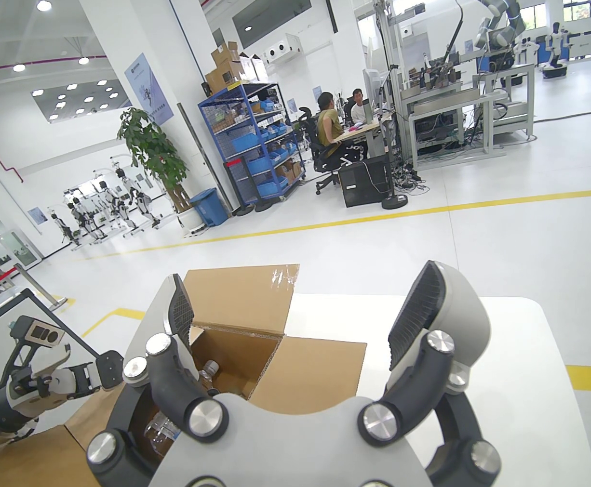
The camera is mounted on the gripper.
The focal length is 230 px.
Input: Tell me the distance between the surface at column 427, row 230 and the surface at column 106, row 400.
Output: about 194 centimetres
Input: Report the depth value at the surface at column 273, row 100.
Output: about 402 centimetres
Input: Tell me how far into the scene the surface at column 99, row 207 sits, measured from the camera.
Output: about 530 centimetres
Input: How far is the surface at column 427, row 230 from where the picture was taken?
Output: about 175 centimetres
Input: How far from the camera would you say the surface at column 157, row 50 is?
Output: about 292 centimetres
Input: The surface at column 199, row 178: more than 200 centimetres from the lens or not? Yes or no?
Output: yes
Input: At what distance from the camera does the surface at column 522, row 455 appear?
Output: about 24 centimetres
